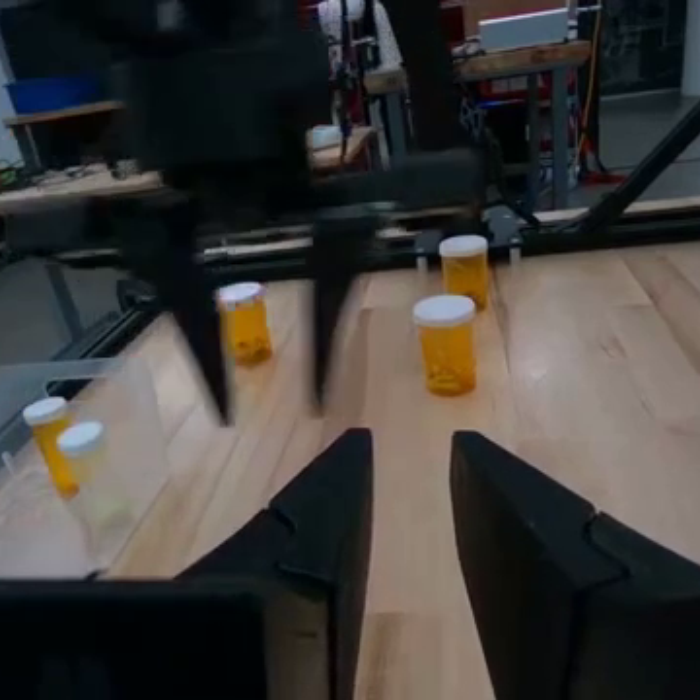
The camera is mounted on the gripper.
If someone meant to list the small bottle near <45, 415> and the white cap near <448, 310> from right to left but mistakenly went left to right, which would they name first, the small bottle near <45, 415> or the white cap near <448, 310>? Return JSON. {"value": "the small bottle"}
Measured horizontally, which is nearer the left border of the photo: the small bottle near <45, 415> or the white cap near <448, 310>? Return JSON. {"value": "the small bottle"}
